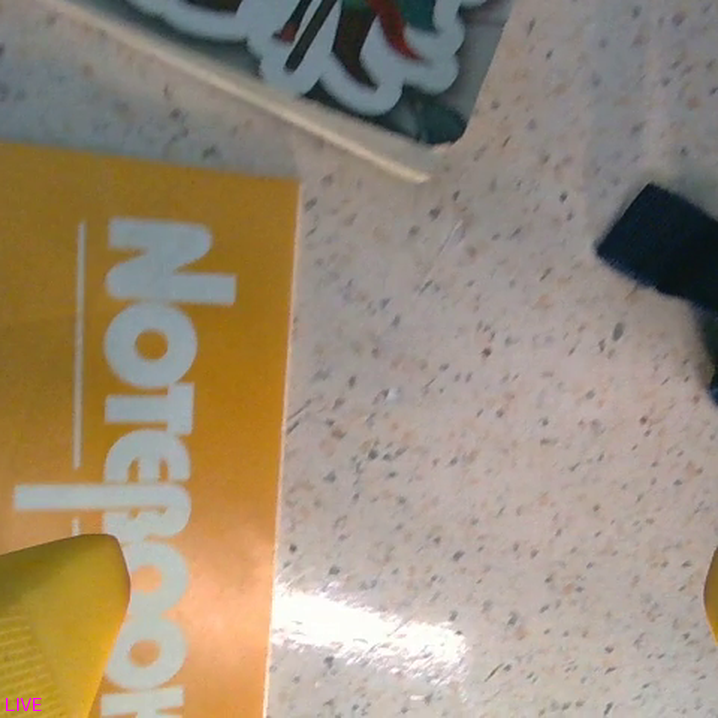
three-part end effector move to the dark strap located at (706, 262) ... 7.6 centimeters right; 2.6 centimeters up; 8.2 centimeters forward.
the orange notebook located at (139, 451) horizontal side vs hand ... Left.
